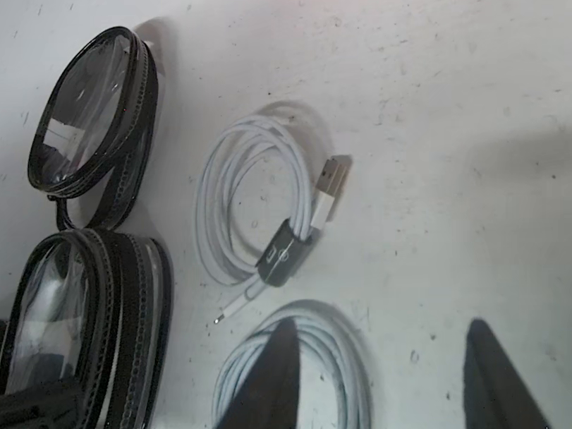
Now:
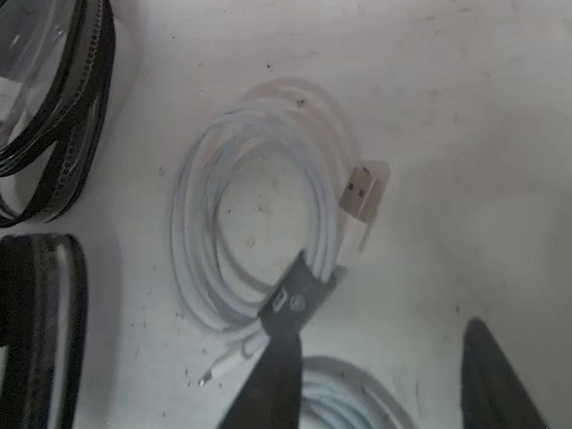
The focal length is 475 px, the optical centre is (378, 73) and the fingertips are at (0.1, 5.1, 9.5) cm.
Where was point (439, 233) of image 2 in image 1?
[384, 200]
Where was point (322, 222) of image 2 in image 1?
[301, 198]
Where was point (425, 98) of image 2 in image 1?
[377, 106]
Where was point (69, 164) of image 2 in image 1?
[124, 183]
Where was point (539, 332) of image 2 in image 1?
[448, 262]
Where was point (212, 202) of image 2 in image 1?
[227, 198]
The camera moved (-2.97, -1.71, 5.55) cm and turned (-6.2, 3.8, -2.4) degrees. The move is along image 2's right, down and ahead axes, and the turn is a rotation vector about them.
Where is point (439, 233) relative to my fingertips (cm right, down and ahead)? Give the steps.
In image 1: (384, 200)
Lens distortion: small
Without the rotation = (384, 200) rotated by (6.2, -3.8, 2.4) degrees = (349, 146)
Shift in x = 349 - 439 = -90 px
Pixels from centre = 349 - 378 = -29 px
Depth = (focal length * move right - pixels from centre * move ahead) / shift = (475 * (-2.97) - (-29) * 5.55) / (-90) = (-1410.75 - (-160.95)) / (-90) = -1249.8 / (-90) = 13.9 cm
Right of the camera ~ 1.8 cm
Down from the camera ~ 4.4 cm
From the fingertips = (right, down, depth) - fingertips = (1.8, 4.4, 13.9) - (0.1, 5.1, 9.5) = (1.7, -0.7, 4.4) cm
Between the fingers? no
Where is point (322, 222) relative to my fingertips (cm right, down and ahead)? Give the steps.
In image 1: (301, 198)
Lens distortion: small
Without the rotation = (301, 198) rotated by (6.2, -3.8, 2.4) degrees = (266, 142)
Shift in y = 142 - 222 = -80 px
Pixels from centre = 142 - 73 = 69 px
Depth = (focal length * move down - pixels from centre * move ahead) / shift = (475 * (-1.71) - 69 * 5.55) / (-80) = (-812.25 - 382.95) / (-80) = -1195.2 / (-80) = 14.9 cm
Right of the camera ~ -1.8 cm
Down from the camera ~ 4.4 cm
From the fingertips = (right, down, depth) - fingertips = (-1.8, 4.4, 14.9) - (0.1, 5.1, 9.5) = (-1.9, -0.7, 5.4) cm
Between the fingers? no
